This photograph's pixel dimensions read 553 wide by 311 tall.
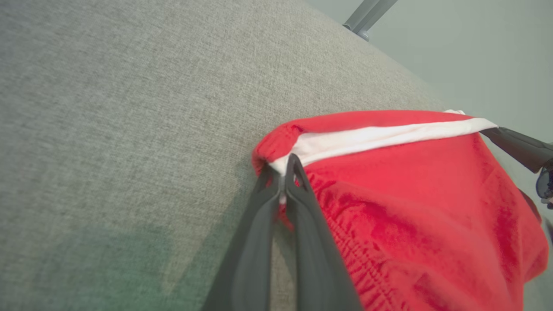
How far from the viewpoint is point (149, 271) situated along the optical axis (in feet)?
0.269

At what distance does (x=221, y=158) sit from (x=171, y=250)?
0.047m

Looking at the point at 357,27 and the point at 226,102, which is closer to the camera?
the point at 226,102

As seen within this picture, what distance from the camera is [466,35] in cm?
49.7

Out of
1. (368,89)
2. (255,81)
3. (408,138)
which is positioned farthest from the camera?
(368,89)

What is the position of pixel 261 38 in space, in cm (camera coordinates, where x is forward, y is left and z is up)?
(15.8, 1.2, 8.2)

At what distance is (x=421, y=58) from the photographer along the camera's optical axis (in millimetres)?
578

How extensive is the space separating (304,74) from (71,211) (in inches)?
6.13

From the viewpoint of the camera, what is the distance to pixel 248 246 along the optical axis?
6.1 centimetres

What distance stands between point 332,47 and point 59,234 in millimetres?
224

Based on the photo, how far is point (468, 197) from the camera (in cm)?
18.7

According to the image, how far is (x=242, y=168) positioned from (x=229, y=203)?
0.019m

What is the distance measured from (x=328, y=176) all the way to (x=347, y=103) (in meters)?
0.073

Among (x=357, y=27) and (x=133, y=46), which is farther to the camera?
(x=357, y=27)

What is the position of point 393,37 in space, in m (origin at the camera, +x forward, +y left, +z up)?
(0.544, -0.308, 0.290)

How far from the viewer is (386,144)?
16.2 centimetres

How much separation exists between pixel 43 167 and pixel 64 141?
13 mm

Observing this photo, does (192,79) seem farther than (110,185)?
Yes

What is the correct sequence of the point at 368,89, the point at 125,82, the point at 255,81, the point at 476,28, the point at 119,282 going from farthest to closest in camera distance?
1. the point at 476,28
2. the point at 368,89
3. the point at 255,81
4. the point at 125,82
5. the point at 119,282

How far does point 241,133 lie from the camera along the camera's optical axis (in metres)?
0.120

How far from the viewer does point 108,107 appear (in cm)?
9.6

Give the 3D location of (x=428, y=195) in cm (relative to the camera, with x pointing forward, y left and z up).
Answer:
(16.6, -12.2, -3.9)

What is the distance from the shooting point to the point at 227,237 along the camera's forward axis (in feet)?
0.320
